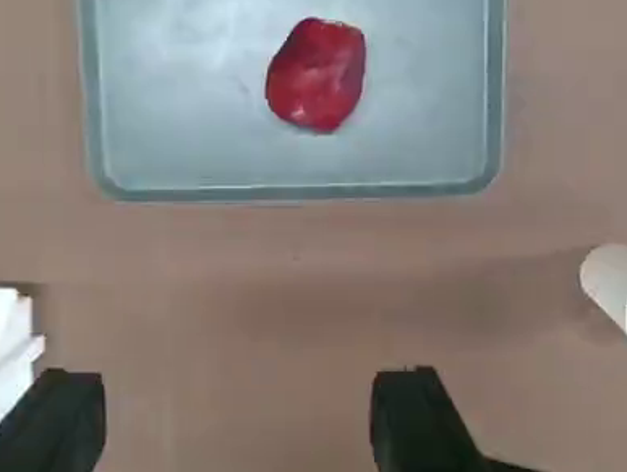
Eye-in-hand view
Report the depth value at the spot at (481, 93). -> 52.1 centimetres from the camera.
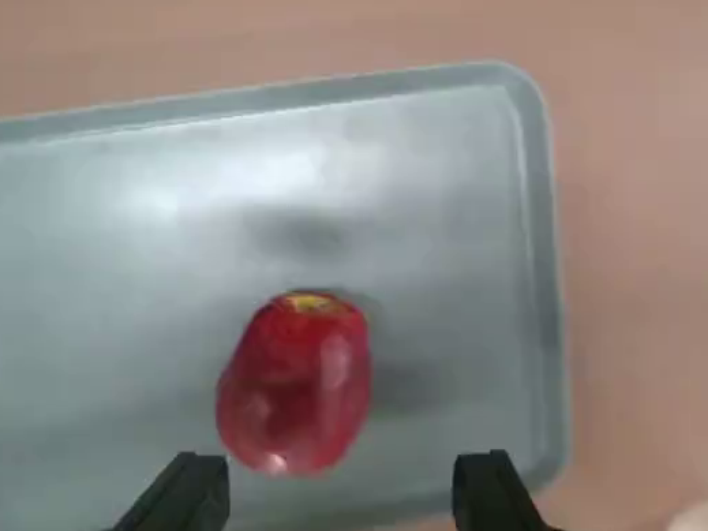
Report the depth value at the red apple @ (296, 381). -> 23.7 centimetres from the camera.
